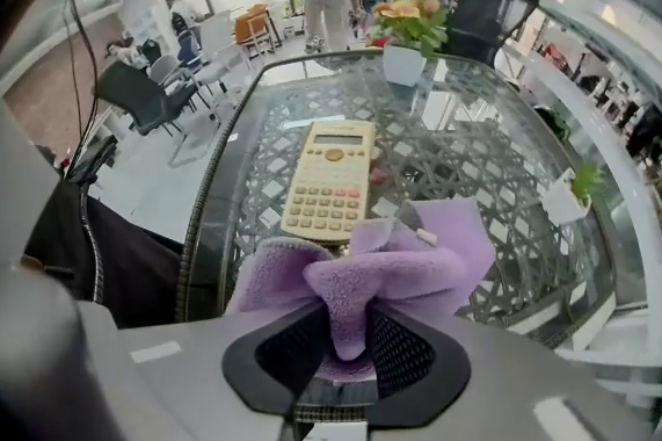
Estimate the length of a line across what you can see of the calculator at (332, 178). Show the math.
Real size ≈ 7.4 cm
Edge pixels: (296, 169), (369, 188)
Size in the image = sqrt((369 - 296)^2 + (188 - 169)^2) = 75 px
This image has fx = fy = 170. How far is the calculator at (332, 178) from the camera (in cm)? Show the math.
Distance = focal length * real size / size in the image = 170 * 7.4 / 75 = 16.8 cm
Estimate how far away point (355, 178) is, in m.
0.16
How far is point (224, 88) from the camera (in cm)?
133.9
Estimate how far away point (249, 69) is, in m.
1.91
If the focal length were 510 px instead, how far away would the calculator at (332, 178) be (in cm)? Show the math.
Distance = focal length * real size / size in the image = 510 * 7.4 / 75 = 50.3 cm
